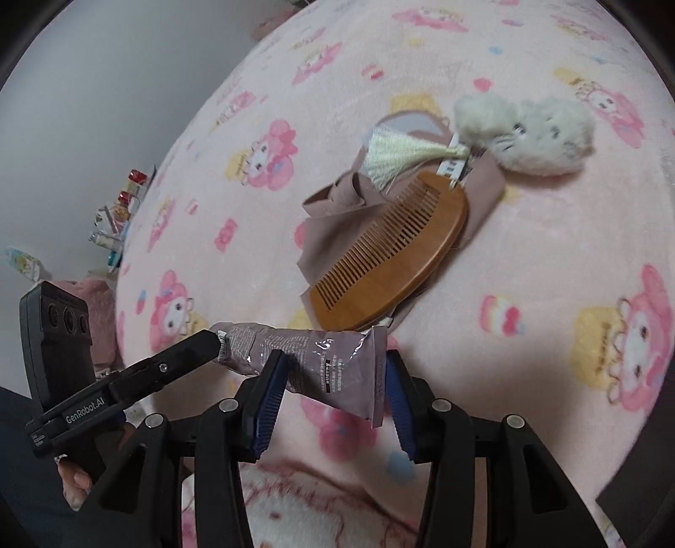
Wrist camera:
Prompt: Taking depth into account, what's the distance between the cream tassel near x=396, y=152 and the tube near x=312, y=358?
Response: 143mm

Prompt: How far is the fluffy white plush near x=527, y=135 from me, looking through this camera?
Response: 95mm

Prompt: What's the z-distance of the mauve fabric pouch near x=337, y=202 from the camera?
Response: 155mm

Prompt: Which is the closer of the two, the cream tassel near x=396, y=152 or the tube near x=312, y=358?
Response: the tube

Prompt: I want to know how far the wooden comb near x=392, y=261 is from the point at x=309, y=84.
Response: 240mm

Prompt: I'd like the distance from the camera to the wooden comb near x=392, y=261.
Response: 145mm

